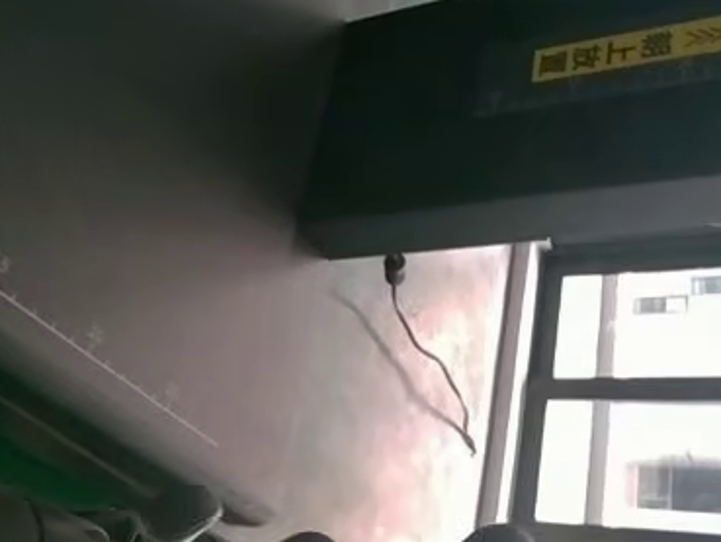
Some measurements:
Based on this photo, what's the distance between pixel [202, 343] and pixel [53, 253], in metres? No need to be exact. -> 0.10 metres
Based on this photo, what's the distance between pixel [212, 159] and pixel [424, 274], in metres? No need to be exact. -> 0.31 metres
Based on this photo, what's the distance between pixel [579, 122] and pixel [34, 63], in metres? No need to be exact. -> 0.25 metres
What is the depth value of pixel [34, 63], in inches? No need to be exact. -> 12 inches
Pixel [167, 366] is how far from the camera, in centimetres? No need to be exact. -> 36 centimetres
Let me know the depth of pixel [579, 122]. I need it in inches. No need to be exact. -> 16 inches
